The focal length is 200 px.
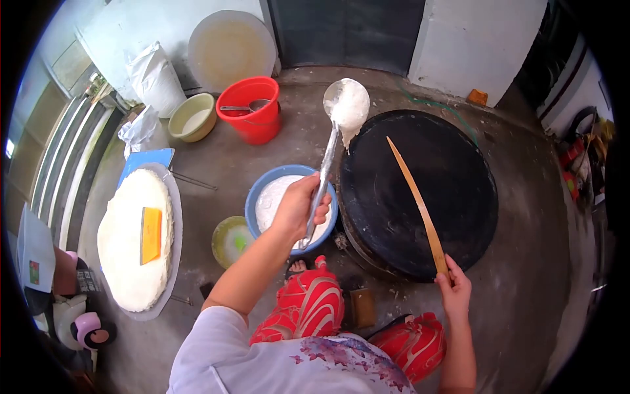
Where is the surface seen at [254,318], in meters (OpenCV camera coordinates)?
(-0.245, 0.547, 0.682)

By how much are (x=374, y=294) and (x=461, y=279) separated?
1.604 feet

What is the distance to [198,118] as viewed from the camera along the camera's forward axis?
0.992 meters

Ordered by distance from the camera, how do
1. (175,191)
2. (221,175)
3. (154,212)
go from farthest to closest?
(221,175) > (175,191) > (154,212)

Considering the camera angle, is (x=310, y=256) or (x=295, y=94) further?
(x=295, y=94)

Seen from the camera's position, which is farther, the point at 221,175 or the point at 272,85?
the point at 221,175

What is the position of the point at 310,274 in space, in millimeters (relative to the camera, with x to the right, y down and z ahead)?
(-6, 188, 404)

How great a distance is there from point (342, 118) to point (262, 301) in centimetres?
72.2

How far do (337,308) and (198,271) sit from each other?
0.694 meters

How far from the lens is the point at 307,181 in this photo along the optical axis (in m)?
0.322

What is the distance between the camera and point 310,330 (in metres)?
0.331

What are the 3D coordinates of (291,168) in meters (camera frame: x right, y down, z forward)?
(-0.087, -0.071, 0.797)

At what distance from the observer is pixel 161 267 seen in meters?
0.406

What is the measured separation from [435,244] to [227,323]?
0.403 metres

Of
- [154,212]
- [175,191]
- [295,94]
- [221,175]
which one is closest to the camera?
[154,212]

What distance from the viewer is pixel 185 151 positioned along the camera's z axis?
41.43 inches

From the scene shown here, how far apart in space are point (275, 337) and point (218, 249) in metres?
0.502

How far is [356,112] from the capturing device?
388 millimetres

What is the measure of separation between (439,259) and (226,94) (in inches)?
40.01

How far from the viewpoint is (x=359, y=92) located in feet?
1.238

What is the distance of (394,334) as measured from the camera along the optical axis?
37.9 cm

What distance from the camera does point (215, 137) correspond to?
1.071 m

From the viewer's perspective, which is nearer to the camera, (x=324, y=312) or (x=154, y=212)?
(x=324, y=312)
